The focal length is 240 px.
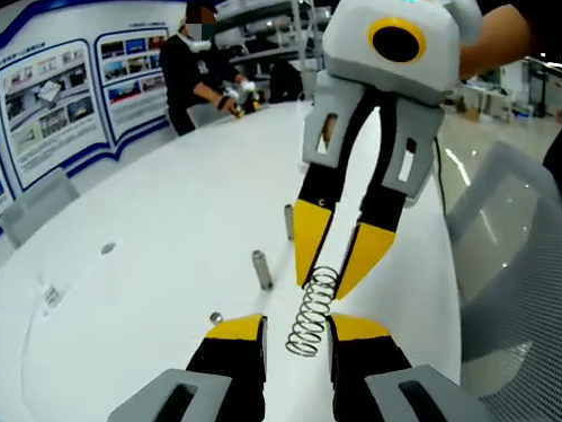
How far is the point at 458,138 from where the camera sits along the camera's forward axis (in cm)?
256.4

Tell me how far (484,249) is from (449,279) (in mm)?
73

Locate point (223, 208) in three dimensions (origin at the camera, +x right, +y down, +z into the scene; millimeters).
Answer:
(-116, -5, 470)

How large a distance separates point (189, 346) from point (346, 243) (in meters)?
0.251

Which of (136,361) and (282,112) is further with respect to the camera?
(282,112)

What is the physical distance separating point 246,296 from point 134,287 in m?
0.188

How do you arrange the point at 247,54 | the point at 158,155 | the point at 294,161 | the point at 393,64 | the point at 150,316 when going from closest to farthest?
the point at 393,64
the point at 150,316
the point at 294,161
the point at 158,155
the point at 247,54

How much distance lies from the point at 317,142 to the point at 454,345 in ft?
0.793

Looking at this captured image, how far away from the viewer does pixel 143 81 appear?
188.7 cm

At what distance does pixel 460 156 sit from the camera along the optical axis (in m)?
2.092

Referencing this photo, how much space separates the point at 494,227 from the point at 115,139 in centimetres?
251.9

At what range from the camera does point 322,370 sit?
0.616 feet

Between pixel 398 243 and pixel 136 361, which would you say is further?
pixel 398 243

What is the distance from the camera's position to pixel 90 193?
0.736 m

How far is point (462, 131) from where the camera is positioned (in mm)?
2787

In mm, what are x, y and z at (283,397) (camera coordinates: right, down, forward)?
(0, 171, 170)

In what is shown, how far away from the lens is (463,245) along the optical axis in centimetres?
28.2

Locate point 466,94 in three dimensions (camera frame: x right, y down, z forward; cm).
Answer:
(365.0, -228.5, 320.7)

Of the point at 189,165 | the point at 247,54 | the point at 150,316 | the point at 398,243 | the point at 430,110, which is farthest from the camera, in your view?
the point at 247,54

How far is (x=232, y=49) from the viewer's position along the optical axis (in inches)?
80.88

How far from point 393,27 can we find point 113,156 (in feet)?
7.910

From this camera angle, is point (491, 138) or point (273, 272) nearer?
point (273, 272)

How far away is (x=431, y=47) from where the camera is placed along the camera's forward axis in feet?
0.241
